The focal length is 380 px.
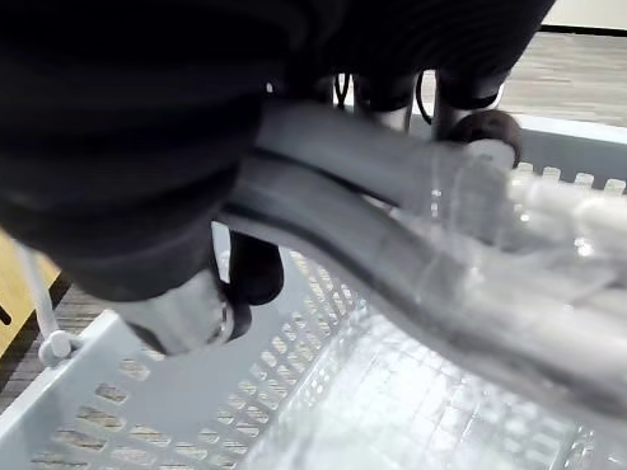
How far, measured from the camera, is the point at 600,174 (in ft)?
0.740

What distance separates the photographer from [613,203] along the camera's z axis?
2.59 inches

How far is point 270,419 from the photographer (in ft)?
1.017

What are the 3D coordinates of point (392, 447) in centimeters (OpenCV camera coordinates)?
(6.3, 17.1, 29.4)

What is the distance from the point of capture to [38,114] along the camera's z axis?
0.048 meters

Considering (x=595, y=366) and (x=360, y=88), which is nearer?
(x=595, y=366)

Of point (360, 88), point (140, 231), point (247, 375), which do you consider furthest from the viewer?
point (247, 375)

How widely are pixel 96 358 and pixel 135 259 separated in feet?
0.481

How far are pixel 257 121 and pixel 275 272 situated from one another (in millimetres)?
57

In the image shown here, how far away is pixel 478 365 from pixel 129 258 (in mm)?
70

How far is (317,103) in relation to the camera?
8.6cm

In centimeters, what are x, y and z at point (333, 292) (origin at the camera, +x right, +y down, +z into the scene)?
(1.9, 5.1, 33.6)

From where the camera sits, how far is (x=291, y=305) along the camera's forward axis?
0.300 meters

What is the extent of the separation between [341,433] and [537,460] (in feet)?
0.483

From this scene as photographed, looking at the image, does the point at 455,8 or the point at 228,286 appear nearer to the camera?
the point at 455,8

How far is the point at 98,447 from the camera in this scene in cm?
19.3

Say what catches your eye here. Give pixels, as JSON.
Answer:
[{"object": "grey basket", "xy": [87, 454]}]

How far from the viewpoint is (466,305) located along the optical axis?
0.243 ft
